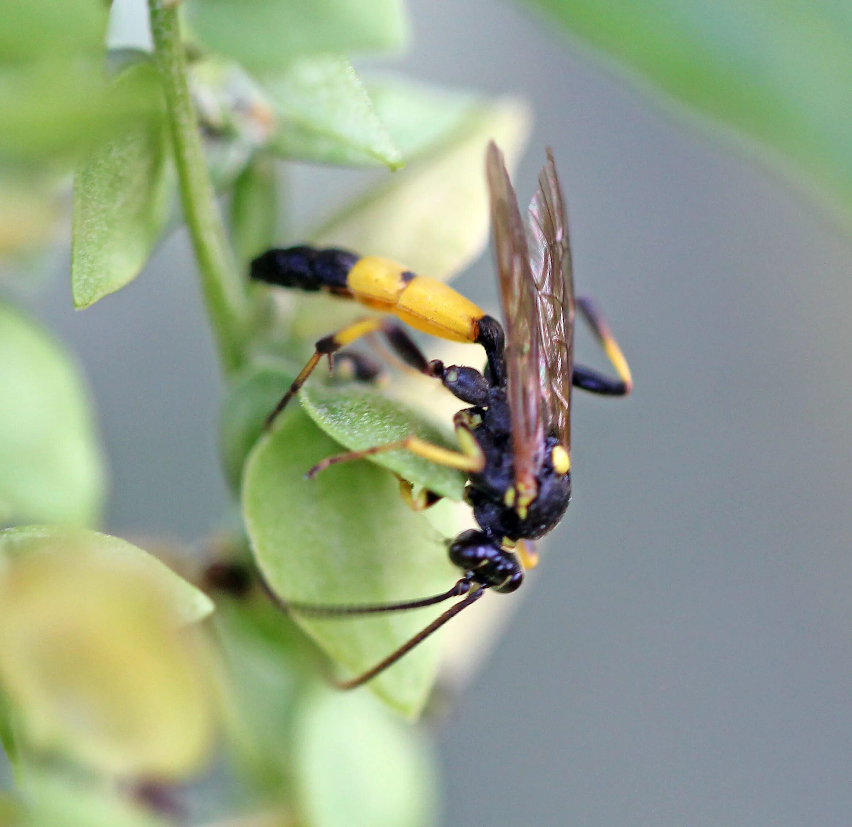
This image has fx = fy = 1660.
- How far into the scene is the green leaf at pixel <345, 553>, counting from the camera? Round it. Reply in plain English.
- The green leaf at pixel <345, 553> has a depth from the camera of 0.04 meters.
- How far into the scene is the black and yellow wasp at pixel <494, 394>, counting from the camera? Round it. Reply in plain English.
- The black and yellow wasp at pixel <494, 394> has a depth from the camera of 0.05 meters.
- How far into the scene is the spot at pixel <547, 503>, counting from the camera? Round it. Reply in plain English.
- The spot at pixel <547, 503> has a depth from the camera of 0.05 meters.
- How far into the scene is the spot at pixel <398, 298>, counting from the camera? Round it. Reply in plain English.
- The spot at pixel <398, 298> has a depth from the camera of 0.05 meters.
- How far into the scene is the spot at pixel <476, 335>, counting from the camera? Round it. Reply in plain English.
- The spot at pixel <476, 335> has a depth from the camera of 0.05 meters.
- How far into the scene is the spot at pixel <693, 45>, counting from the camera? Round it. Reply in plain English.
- The spot at pixel <693, 45> has a depth from the camera of 0.04 meters.
